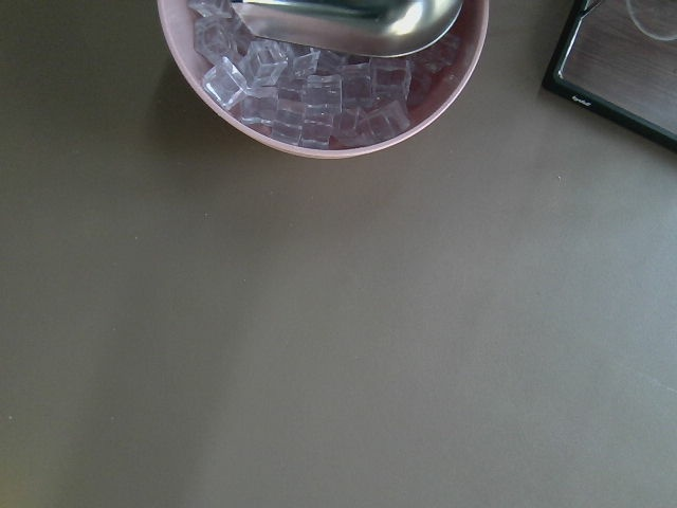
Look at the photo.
### I want to know how far pixel (436, 209) is from the camera. (in cm) Format: JSON
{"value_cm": 38.6}

### What is the depth value of pixel (471, 243)? (in cm) Format: JSON
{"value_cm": 38.7}

### Estimate the true distance between pixel (471, 243) and pixel (117, 452). (in cm) Format: JSON
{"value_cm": 30.6}

